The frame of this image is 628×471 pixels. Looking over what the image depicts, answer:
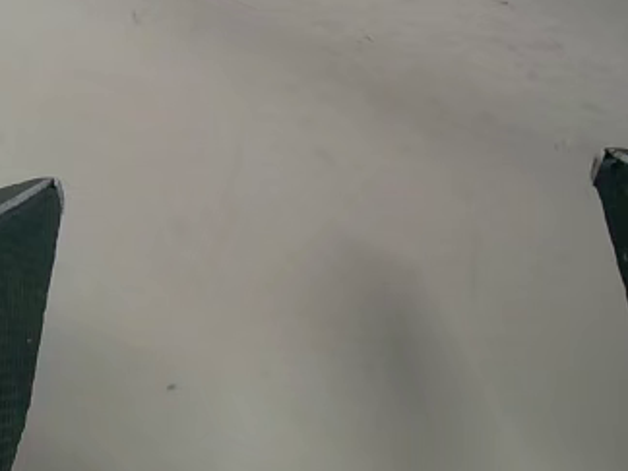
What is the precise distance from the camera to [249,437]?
0.12m

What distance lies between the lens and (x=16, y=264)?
8.2 cm

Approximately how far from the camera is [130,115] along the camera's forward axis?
0.498 feet

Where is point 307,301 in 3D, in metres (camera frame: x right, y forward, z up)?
(-0.001, 0.137, -0.011)

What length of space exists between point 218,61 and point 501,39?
2.96 inches

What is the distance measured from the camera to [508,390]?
0.442 ft

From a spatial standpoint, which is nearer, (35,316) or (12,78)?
(35,316)

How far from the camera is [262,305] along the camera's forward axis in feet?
0.44

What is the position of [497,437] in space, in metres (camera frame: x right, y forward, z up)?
(0.029, 0.130, -0.032)

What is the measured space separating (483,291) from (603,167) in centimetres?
4.8

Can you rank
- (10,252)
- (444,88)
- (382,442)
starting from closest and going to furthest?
(10,252) < (382,442) < (444,88)

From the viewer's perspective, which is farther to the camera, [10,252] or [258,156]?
[258,156]

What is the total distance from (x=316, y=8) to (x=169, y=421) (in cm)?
11.0

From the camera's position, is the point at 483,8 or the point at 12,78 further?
the point at 483,8

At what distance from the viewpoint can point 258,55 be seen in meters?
0.17

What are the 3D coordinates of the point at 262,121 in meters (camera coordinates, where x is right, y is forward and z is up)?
(-0.011, 0.159, 0.024)

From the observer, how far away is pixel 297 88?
167 millimetres

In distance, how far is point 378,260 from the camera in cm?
14.5

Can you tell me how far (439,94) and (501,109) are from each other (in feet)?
0.05

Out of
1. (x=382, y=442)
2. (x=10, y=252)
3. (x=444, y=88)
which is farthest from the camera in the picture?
(x=444, y=88)

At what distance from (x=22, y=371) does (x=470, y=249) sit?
0.303 ft

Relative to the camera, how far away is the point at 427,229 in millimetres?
151
